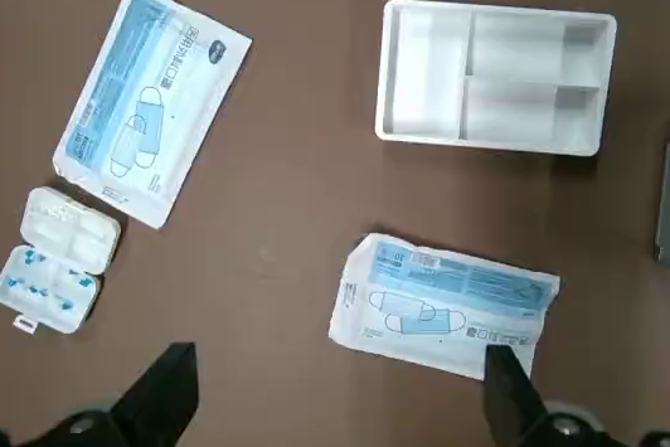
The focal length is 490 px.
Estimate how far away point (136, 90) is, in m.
0.553
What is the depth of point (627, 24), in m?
0.521
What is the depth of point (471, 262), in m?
0.557
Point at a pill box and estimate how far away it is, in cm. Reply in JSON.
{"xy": [47, 281], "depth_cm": 59.1}
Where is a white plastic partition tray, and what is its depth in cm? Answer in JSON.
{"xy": [472, 76], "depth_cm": 53.2}
